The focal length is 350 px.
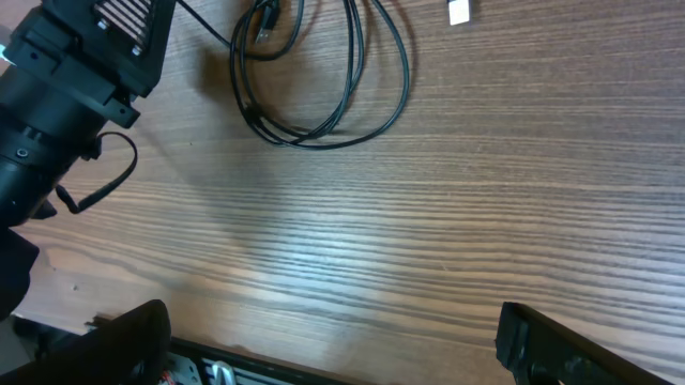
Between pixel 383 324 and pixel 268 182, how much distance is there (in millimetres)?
170

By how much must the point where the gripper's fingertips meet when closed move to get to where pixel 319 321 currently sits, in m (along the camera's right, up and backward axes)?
(-0.020, -0.098, -0.261)

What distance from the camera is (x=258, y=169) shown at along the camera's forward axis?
1.038 ft

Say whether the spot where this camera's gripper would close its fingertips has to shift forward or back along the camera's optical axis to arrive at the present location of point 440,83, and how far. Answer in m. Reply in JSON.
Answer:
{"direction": "forward", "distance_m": 0.136}

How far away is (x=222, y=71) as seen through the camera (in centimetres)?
29.5

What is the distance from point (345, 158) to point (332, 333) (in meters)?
0.189

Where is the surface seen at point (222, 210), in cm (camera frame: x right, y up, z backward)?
(-11.9, -1.9, -35.3)

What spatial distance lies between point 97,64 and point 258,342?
1.091 ft

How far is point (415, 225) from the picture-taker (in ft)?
0.900

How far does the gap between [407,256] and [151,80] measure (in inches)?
8.94

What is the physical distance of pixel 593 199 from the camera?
219mm

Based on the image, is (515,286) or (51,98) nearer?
(51,98)

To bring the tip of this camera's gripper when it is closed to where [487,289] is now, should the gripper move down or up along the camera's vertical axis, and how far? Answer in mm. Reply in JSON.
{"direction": "down", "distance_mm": 41}

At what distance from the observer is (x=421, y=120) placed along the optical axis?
24.4 centimetres

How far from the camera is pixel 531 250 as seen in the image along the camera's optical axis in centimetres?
24.6

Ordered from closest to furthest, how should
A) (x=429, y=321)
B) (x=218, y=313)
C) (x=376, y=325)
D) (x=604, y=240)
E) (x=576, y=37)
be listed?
(x=576, y=37) → (x=604, y=240) → (x=429, y=321) → (x=376, y=325) → (x=218, y=313)

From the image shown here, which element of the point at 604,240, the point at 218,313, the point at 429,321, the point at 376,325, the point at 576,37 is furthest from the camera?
the point at 218,313

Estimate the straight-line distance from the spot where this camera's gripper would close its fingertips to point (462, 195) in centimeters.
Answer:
18.3

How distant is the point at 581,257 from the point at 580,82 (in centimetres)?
11.6

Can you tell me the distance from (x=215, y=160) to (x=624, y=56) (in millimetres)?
314

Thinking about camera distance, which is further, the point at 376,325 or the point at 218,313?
the point at 218,313

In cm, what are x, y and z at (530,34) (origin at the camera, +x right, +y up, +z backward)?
(11.2, 9.2, -20.2)

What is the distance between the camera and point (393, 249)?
29.1 cm

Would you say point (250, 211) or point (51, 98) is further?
point (250, 211)

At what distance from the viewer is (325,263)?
325mm

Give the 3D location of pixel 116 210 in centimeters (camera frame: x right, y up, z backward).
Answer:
(-27.6, -2.3, -42.6)

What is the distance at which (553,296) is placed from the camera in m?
0.251
